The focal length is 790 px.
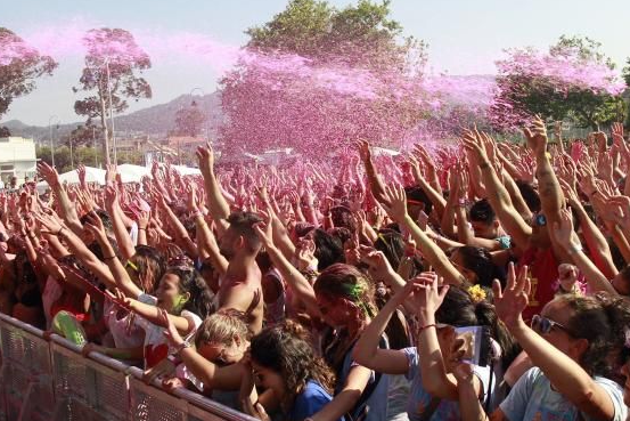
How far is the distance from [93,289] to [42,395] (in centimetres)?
81

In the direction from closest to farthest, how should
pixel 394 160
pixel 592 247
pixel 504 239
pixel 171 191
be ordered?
1. pixel 592 247
2. pixel 504 239
3. pixel 171 191
4. pixel 394 160

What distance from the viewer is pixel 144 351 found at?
14.5 ft

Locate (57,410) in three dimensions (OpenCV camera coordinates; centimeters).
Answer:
(-141, 109, 438)

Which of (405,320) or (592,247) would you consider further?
(592,247)

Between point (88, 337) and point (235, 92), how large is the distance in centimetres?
2450

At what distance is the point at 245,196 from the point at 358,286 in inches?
210

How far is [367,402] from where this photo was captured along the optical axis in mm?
3226

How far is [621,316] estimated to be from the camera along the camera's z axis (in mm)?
2686

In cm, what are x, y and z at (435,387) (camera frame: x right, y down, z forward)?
(41, 59, 267)

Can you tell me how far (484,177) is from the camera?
494cm

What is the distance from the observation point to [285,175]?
46.6 feet

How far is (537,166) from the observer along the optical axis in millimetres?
4576

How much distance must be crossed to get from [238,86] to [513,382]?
27113 mm

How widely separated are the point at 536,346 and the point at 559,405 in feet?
1.16

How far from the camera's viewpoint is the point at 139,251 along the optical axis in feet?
17.7

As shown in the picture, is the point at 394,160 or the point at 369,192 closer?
the point at 369,192

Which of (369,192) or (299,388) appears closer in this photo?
(299,388)

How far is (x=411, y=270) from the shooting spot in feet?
15.1

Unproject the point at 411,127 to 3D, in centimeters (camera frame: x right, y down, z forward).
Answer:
(334, -288, 2720)

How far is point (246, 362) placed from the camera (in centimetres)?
347

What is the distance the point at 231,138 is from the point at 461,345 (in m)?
27.0

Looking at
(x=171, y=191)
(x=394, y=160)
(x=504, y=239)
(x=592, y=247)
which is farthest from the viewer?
(x=394, y=160)
